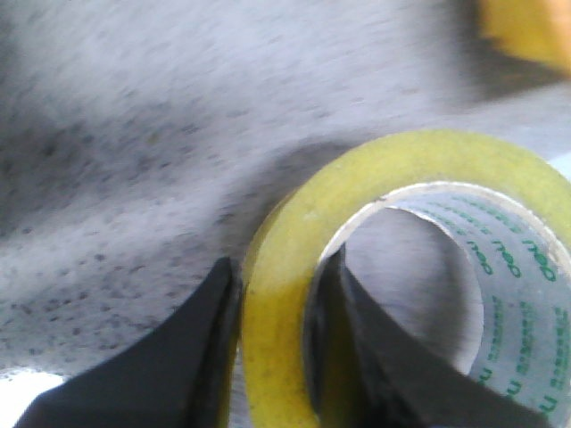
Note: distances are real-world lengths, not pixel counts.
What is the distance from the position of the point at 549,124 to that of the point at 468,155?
137mm

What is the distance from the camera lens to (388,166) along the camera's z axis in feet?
0.385

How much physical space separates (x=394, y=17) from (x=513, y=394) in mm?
160

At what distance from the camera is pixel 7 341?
14.1 cm

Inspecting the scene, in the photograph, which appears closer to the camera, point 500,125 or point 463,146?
point 463,146

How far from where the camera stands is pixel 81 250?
0.495 ft

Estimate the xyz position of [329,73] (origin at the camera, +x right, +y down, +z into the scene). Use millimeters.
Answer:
(19, -52, 190)

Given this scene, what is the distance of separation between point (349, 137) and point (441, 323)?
0.090 meters

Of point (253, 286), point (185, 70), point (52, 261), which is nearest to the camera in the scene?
point (253, 286)

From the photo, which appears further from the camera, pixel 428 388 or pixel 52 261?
pixel 52 261

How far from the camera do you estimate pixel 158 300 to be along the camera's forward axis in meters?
0.156

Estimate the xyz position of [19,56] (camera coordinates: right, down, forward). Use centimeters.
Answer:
(-9.2, -4.8, 15.3)

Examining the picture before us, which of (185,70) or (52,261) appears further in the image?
(185,70)

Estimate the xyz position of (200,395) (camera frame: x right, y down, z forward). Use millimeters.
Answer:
(-13, 31, 67)

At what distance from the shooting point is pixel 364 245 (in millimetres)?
184

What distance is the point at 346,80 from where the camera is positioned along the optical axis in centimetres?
19.2

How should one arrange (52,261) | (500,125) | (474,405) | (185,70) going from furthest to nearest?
(500,125), (185,70), (52,261), (474,405)

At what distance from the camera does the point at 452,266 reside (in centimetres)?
19.5

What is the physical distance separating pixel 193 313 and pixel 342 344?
0.031 metres

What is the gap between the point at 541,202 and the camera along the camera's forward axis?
122mm

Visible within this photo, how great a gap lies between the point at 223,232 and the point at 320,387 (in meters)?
0.075

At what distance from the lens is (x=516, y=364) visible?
0.480 ft

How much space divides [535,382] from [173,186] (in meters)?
0.136
